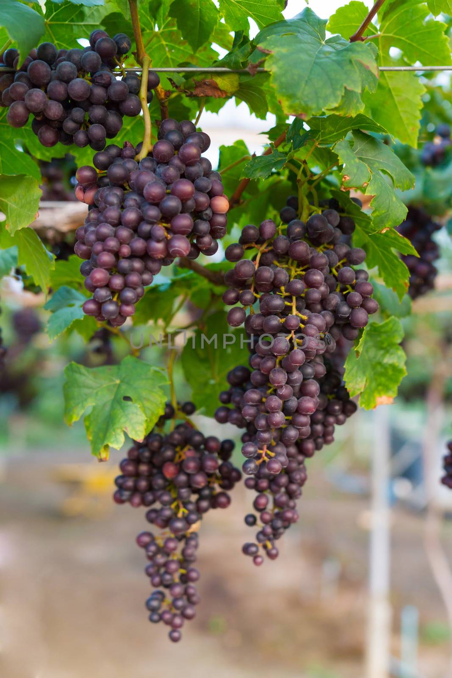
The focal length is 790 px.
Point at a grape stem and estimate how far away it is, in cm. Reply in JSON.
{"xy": [145, 111], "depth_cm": 59.8}
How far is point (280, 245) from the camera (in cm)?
64.9
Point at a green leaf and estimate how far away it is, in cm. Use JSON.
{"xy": [314, 64], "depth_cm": 57.3}
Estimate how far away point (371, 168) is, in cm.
62.5
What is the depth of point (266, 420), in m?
0.655
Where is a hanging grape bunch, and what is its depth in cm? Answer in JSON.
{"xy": [291, 352], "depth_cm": 63.2}
